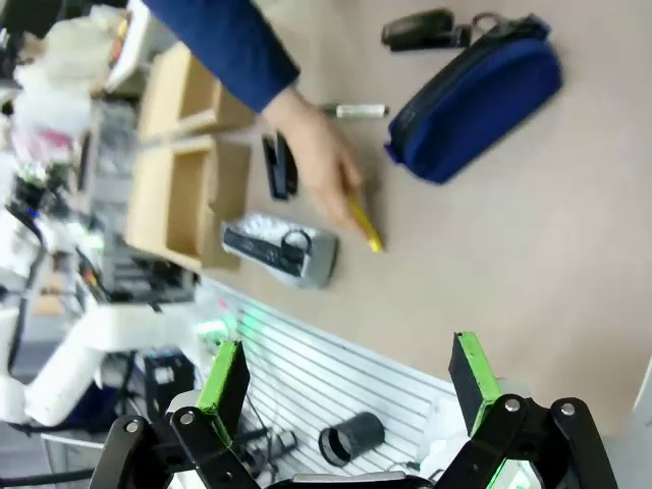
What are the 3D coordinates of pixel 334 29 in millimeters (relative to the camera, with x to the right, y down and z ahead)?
(13, -374, 550)

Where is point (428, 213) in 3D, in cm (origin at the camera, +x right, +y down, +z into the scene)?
(12.6, -4.7, 44.7)

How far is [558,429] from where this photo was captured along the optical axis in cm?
7.7

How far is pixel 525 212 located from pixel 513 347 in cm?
15.0

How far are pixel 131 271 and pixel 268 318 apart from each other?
1.76 metres

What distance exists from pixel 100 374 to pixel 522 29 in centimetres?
280.6

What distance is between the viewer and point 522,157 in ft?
1.19

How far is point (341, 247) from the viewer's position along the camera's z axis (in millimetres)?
543

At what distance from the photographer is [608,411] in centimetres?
28.6

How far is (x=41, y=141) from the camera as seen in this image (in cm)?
296.8

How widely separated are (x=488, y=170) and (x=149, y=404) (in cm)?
247.1

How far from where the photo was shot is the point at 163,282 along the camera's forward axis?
2.41 metres

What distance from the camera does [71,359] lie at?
708 millimetres

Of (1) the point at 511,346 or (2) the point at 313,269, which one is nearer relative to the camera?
(1) the point at 511,346

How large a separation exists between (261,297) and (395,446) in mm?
380

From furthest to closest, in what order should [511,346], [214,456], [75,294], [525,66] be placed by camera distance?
[75,294], [511,346], [525,66], [214,456]

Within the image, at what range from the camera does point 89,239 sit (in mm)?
1977

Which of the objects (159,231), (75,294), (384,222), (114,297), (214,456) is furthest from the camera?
(75,294)

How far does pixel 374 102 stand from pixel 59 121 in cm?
383.8

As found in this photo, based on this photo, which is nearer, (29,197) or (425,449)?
(425,449)

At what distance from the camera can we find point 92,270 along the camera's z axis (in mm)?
2046

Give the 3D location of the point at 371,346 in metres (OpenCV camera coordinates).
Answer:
(0.062, 0.134, 0.507)

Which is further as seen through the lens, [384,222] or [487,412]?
[384,222]
